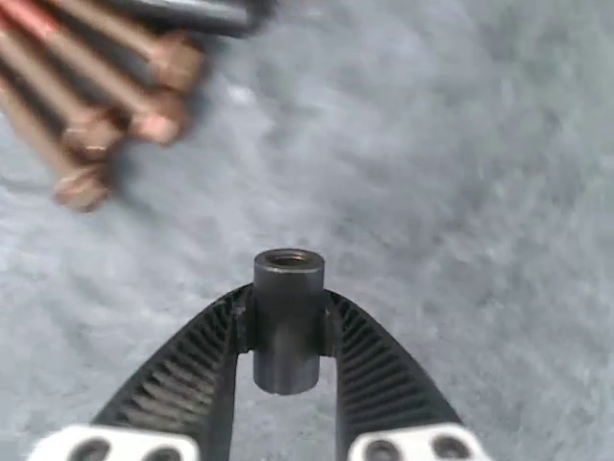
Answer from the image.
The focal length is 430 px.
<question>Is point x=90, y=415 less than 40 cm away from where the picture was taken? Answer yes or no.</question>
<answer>yes</answer>
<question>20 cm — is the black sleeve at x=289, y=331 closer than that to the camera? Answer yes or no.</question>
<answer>yes</answer>
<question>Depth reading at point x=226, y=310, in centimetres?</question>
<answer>The depth is 11.2 cm.</answer>
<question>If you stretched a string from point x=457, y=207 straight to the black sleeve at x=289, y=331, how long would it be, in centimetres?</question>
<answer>Around 8.3 cm.</answer>
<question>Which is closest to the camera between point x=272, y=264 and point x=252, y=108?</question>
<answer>That's point x=272, y=264.</answer>
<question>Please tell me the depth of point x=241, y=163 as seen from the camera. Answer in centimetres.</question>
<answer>15.4 cm from the camera.</answer>
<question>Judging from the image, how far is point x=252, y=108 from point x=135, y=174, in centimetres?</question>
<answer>It's about 4.7 cm.</answer>
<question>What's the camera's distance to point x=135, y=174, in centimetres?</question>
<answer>Maybe 15.2 cm.</answer>
